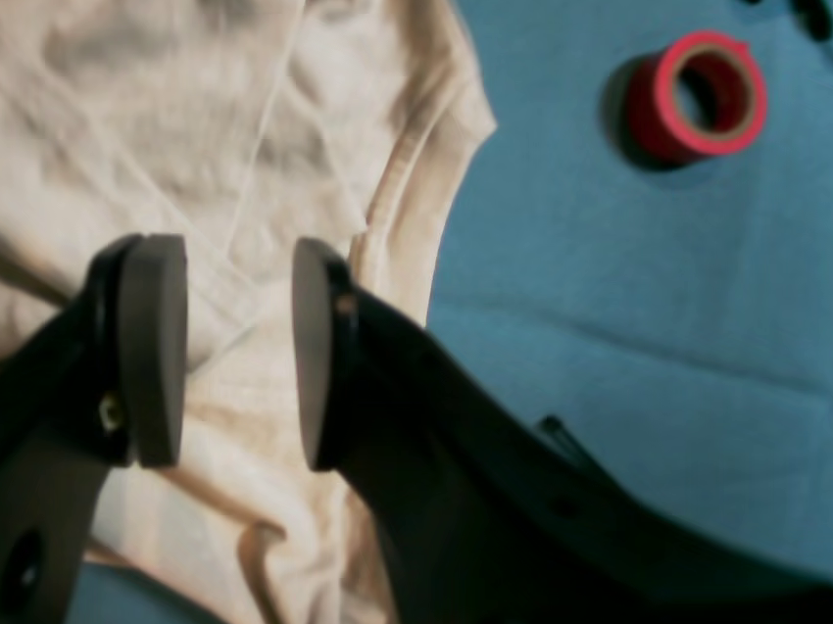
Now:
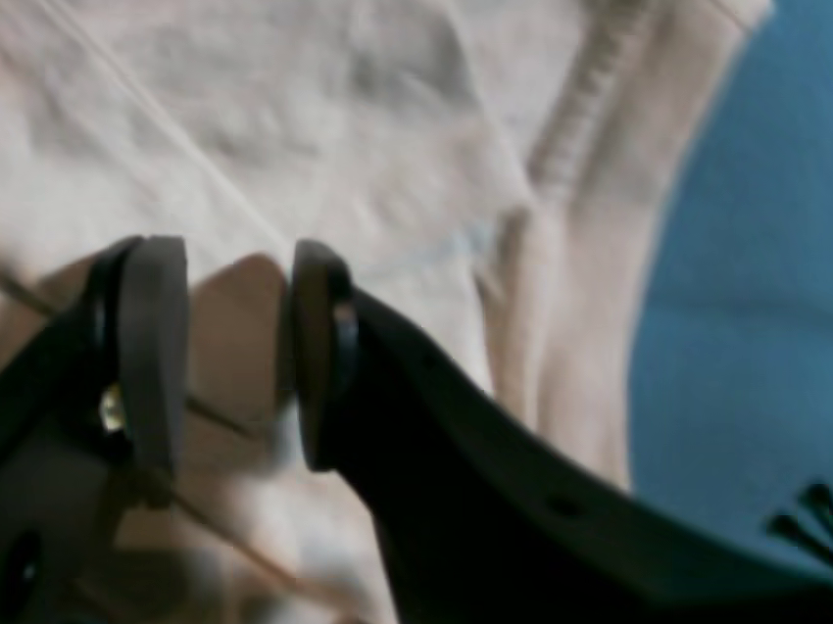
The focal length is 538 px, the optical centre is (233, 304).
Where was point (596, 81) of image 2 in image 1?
[401, 167]
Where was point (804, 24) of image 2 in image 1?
[509, 145]
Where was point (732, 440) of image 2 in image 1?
[495, 391]
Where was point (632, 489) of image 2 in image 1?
hidden
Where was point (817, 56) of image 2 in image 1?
[518, 162]
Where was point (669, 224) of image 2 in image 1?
[447, 254]
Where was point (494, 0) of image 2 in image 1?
[342, 117]
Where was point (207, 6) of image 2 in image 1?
[171, 104]
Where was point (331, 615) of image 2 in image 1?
[249, 526]
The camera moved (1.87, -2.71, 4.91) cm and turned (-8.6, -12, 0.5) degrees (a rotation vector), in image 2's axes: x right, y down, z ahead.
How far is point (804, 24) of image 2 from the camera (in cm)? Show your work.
Same point in image 1: (509, 145)
Lens distortion: too large to triangulate
Depth ~ 10.4 cm
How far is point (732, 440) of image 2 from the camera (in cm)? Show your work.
Same point in image 1: (495, 391)
Lens distortion: small
Without the rotation = (495, 391) rotated by (8.6, 12, -0.5) degrees = (648, 312)
Shift in y = 312 - 440 = -128 px
Pixels from centre = 312 - 304 = 8 px
Depth = (focal length * move down - pixels from centre * move ahead) / shift = (538 * (-2.71) - 8 * 4.91) / (-128) = (-1457.98 - 39.28) / (-128) = -1497.26 / (-128) = 11.7 cm
